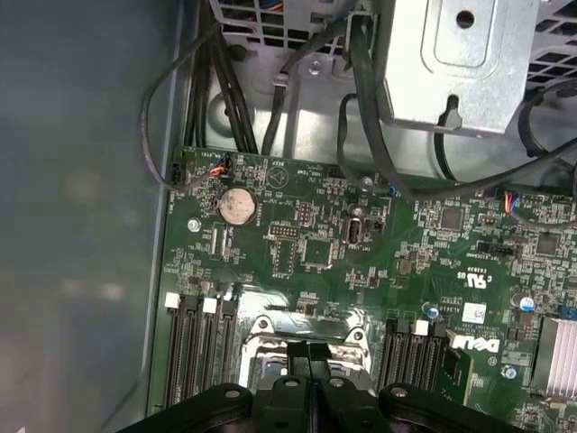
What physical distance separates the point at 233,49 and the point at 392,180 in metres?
0.125

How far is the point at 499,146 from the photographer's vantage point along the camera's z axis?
219 mm

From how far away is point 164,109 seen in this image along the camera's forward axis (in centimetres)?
18.9

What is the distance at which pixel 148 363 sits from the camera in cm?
21.1

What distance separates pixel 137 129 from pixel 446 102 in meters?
0.128

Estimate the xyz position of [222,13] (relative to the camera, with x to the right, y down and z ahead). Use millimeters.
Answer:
(-33, -102, 174)

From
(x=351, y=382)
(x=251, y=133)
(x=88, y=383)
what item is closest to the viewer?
(x=351, y=382)

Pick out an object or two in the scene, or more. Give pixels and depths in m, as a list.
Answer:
- motherboard (361, 262): 0.210 m

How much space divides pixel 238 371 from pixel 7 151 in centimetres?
16.9

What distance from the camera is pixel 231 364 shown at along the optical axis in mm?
212

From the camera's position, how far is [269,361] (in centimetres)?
20.7

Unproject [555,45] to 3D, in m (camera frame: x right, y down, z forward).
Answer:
(0.124, -0.081, 0.164)

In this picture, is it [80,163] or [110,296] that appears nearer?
[80,163]

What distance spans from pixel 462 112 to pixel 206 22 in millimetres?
150

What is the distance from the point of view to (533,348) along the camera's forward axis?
213 mm

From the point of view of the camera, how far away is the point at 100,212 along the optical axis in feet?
0.451

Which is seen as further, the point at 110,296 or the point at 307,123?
the point at 307,123

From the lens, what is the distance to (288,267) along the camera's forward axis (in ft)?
0.688
